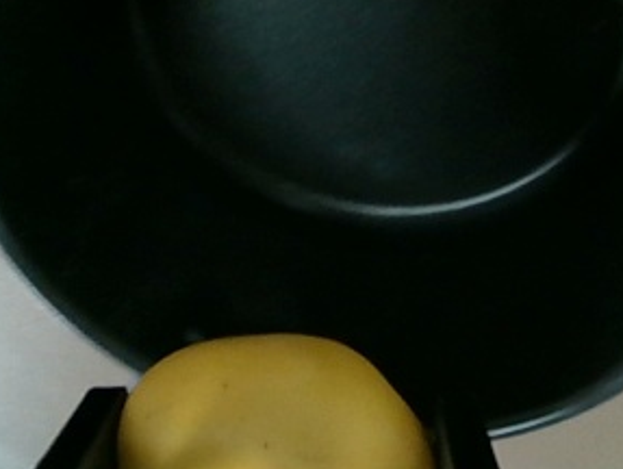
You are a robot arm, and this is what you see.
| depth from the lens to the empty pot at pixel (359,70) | 23 cm |
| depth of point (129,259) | 22 cm |
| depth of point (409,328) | 23 cm |
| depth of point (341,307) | 24 cm |
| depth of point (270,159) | 25 cm |
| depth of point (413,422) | 15 cm |
